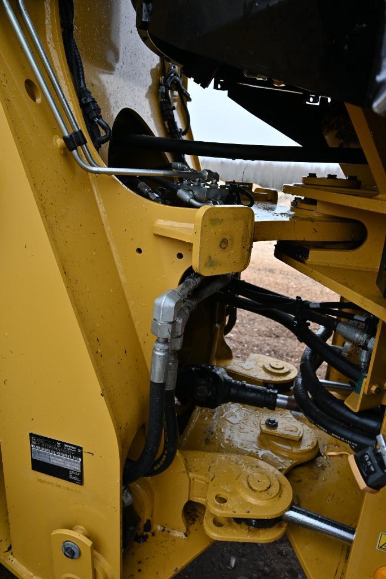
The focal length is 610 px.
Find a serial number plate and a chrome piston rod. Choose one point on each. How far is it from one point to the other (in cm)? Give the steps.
Serial number plate: pixel (57, 458), depth: about 155.8 cm
Chrome piston rod: pixel (319, 524), depth: about 171.0 cm
Difference across the image: about 73.7 cm
Depth difference = 171.0 - 155.8 = 15.2 cm
Straight-line distance = sqrt(difference across the image^2 + depth difference^2) = sqrt(73.7^2 + 15.2^2) = 75.3 cm
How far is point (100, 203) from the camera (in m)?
1.54
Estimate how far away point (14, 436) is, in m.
1.59
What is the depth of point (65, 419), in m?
1.52
